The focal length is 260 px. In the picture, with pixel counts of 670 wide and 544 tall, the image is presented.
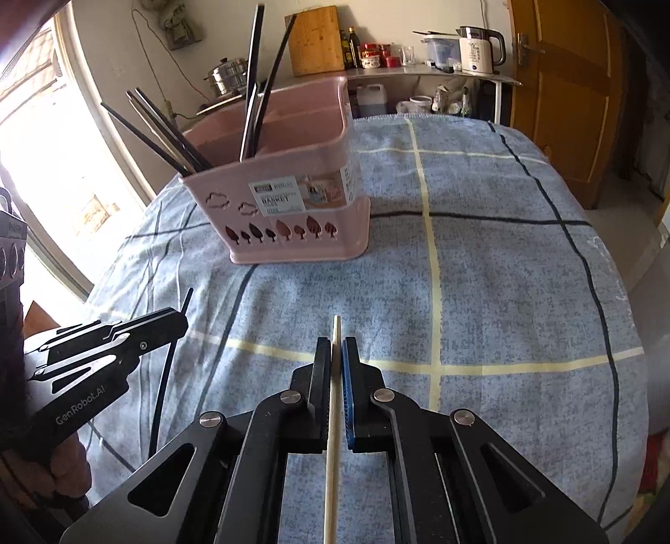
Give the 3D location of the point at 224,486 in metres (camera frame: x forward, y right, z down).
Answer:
(0.050, -0.031, 0.058)

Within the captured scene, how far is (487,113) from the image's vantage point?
0.982 meters

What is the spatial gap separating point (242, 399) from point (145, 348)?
0.268ft

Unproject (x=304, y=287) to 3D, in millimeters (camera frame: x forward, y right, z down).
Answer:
(219, -25, 5)

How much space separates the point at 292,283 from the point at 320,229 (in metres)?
0.053

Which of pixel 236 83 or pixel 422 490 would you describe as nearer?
pixel 422 490

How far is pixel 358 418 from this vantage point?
0.071 m

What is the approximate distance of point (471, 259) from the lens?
0.197 metres

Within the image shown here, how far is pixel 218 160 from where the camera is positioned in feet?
0.674

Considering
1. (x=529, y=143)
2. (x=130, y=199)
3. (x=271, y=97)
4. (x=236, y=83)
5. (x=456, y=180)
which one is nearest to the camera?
(x=271, y=97)

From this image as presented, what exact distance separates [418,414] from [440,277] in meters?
0.146

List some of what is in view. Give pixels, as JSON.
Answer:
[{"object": "pale chopstick", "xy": [333, 419]}]

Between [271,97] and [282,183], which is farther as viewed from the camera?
[271,97]

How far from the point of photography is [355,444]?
6.4cm

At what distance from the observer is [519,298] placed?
0.537 ft

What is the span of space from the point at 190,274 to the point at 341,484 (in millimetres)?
256

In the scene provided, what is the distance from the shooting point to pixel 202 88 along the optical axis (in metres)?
1.215

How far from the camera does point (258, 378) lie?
6.97 inches
